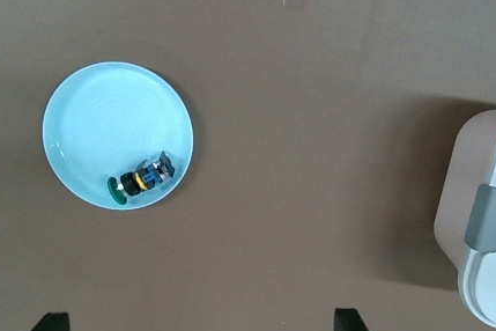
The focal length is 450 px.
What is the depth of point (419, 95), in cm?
54.9
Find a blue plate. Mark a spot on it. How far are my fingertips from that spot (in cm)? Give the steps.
Where the fingertips would meet: at (205, 319), depth ≈ 16.4 cm
Blue plate: at (112, 115), depth ≈ 55.9 cm
Forward = object depth - fingertip depth = 55.9 - 16.4 = 39.5 cm
Right of the fingertips ≈ -14.1 cm
Down from the fingertips ≈ -10.5 cm
Straight-line distance = sqrt(forward^2 + right^2 + down^2) = sqrt(39.5^2 + (-14.1)^2 + (-10.5)^2) = 43.2 cm
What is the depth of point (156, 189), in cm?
56.9
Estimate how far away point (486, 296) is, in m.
0.438
